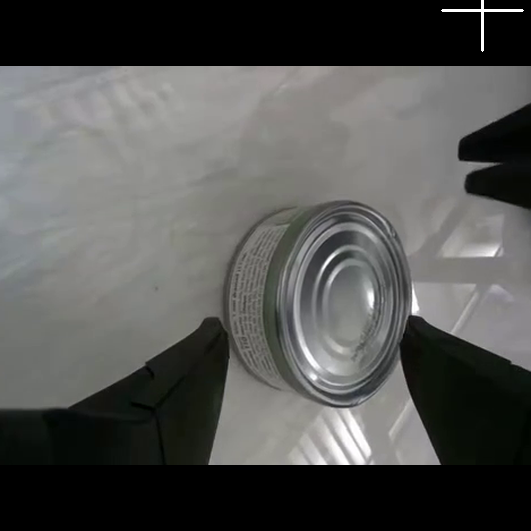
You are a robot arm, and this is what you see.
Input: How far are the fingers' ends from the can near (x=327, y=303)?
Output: 0.03 m
